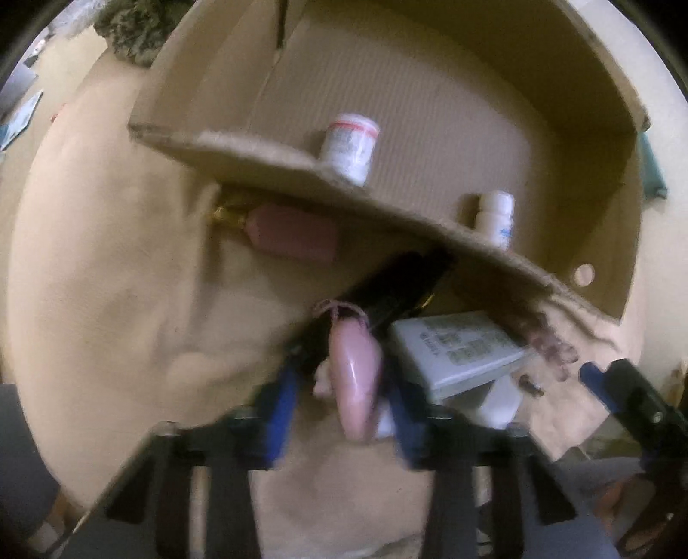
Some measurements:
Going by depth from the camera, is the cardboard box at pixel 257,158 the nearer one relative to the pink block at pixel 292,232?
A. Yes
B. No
A
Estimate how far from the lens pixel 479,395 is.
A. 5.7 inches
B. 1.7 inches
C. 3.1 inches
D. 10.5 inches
A
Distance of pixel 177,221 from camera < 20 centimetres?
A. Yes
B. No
A
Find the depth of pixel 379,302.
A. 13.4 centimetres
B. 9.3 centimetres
A
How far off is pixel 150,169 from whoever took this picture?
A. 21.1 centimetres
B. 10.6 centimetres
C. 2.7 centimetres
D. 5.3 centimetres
B
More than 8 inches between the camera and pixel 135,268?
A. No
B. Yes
A
